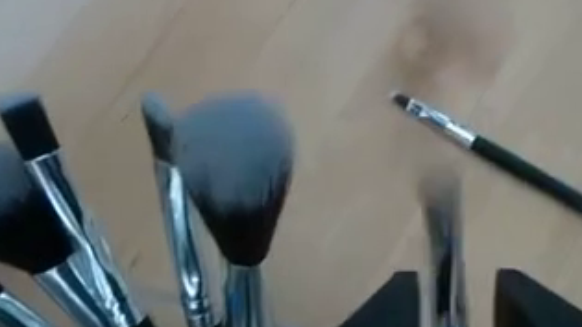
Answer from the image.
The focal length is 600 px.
Which one is deeper in the image, the standing brushes seen at (230,185) or the spot at pixel (45,187)?
the spot at pixel (45,187)
Give me the range from the camera to the spot at pixel (533,205).
19.9 cm
Checking: how far is the spot at pixel (74,56) from my camera right now?
28.5 cm
